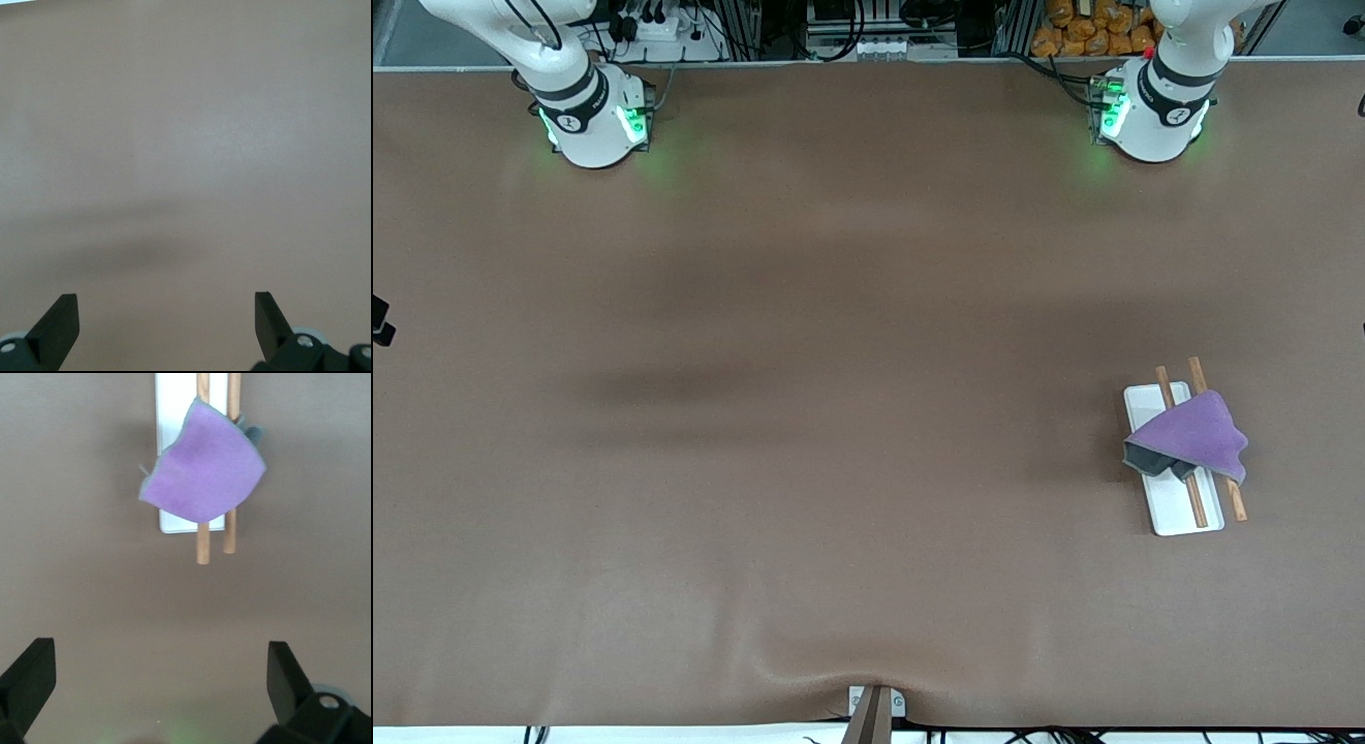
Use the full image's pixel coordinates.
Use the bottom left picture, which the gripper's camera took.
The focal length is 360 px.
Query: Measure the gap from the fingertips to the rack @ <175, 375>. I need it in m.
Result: 0.412 m
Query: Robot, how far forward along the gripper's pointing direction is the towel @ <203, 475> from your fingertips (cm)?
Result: 24.2 cm
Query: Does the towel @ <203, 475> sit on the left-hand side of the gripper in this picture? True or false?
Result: false
